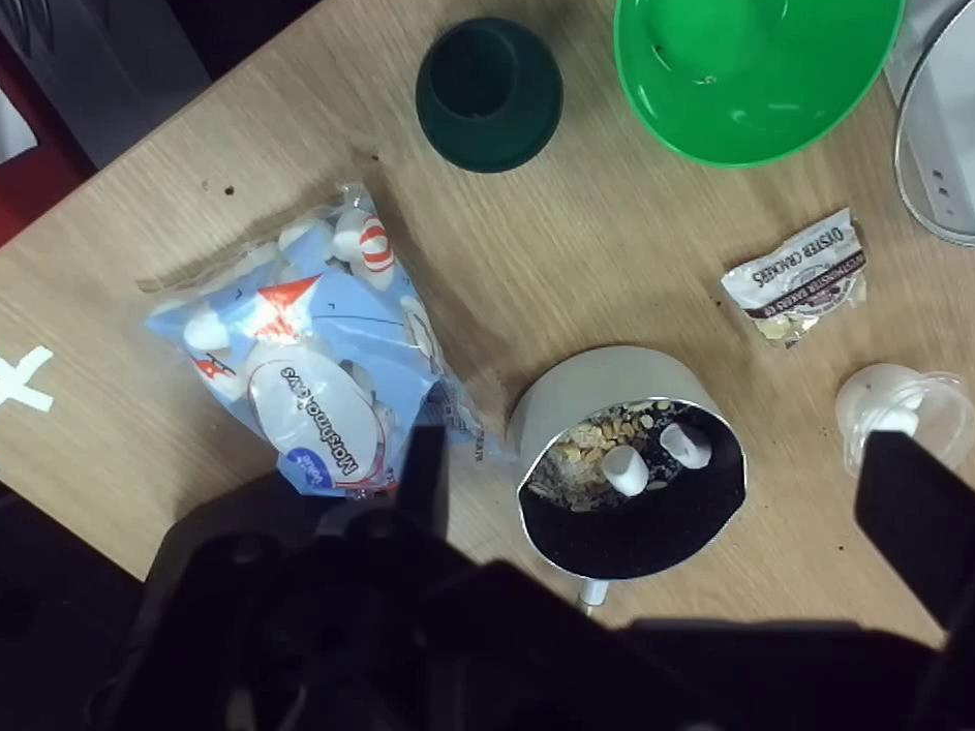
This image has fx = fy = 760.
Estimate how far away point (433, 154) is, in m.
0.474
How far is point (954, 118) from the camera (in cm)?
45.2
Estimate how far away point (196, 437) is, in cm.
54.6
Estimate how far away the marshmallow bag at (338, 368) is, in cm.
47.4
